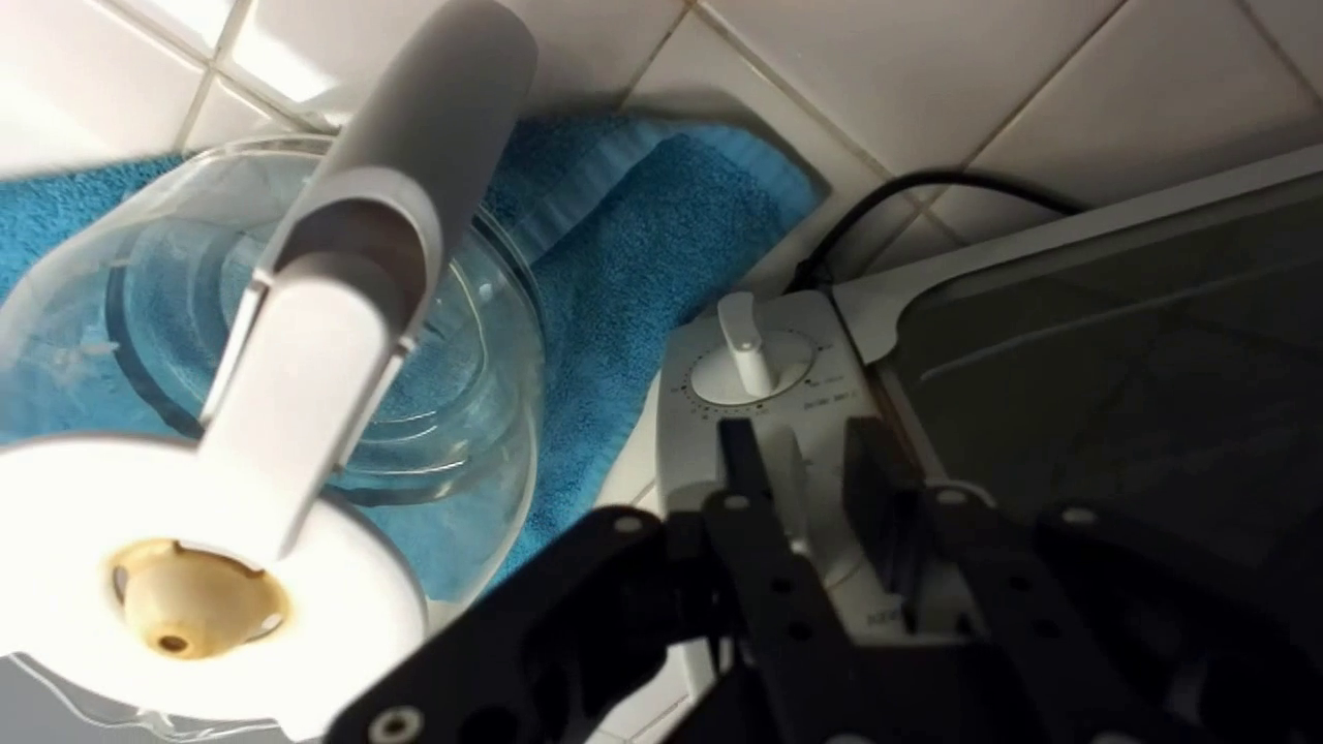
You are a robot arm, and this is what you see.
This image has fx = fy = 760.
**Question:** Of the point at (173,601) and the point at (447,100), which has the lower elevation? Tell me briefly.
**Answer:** The point at (447,100) is lower.

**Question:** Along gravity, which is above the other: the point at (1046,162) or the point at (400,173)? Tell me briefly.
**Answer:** The point at (400,173) is higher.

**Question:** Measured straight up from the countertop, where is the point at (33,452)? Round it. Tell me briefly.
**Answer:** It's 6 inches up.

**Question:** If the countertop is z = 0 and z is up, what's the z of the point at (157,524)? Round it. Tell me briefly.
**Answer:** It's 6 inches up.

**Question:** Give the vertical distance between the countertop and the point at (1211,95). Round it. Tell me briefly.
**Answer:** Its height is 0 inches.

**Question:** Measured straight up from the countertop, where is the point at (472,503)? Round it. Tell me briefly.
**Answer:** It's 4 inches up.

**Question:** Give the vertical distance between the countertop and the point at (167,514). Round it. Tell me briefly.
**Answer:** Its height is 6 inches.

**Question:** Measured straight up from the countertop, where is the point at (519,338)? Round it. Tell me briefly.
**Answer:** Its height is 2 inches.

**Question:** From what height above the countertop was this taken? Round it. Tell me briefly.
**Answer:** It's 11 inches up.

